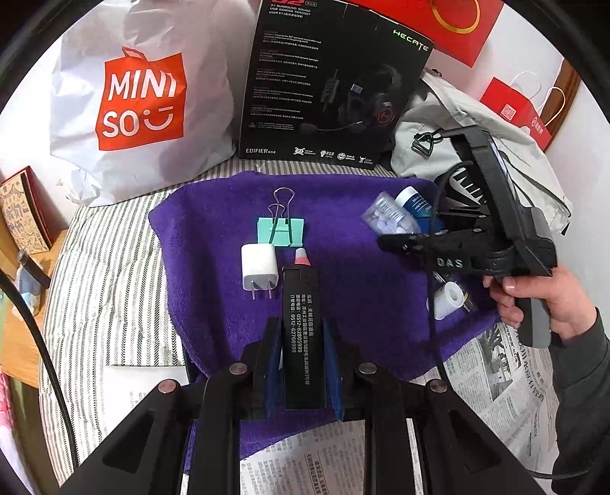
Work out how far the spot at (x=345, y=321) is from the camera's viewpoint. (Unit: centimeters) Estimated at 18.6 cm.
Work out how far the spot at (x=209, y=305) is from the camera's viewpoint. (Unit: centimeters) Estimated at 16.2 cm.
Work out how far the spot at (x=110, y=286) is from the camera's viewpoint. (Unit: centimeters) Estimated at 15.9 cm.
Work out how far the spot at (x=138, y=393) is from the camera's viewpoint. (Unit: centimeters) Estimated at 12.0 cm.
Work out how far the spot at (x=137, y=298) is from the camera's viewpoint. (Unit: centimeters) Estimated at 16.1 cm.
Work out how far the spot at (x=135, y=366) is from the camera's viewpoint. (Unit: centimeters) Estimated at 13.3 cm.
